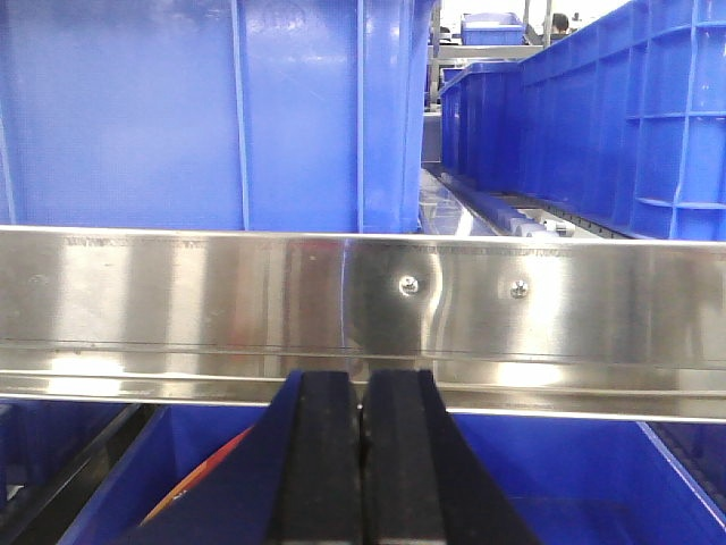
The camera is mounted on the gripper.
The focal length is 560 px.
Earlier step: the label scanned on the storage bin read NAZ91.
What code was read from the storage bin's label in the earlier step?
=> The code read from the storage bin's label was NAZ91.
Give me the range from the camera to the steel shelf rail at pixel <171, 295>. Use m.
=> 0.301
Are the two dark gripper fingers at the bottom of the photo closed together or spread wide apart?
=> The two dark gripper fingers are closed together.
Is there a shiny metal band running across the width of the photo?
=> Yes, a shiny metal band runs across the whole width of the photo.
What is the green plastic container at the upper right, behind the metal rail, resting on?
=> The plastic container at the upper right is blue, not green, and it sits on a metal surface.
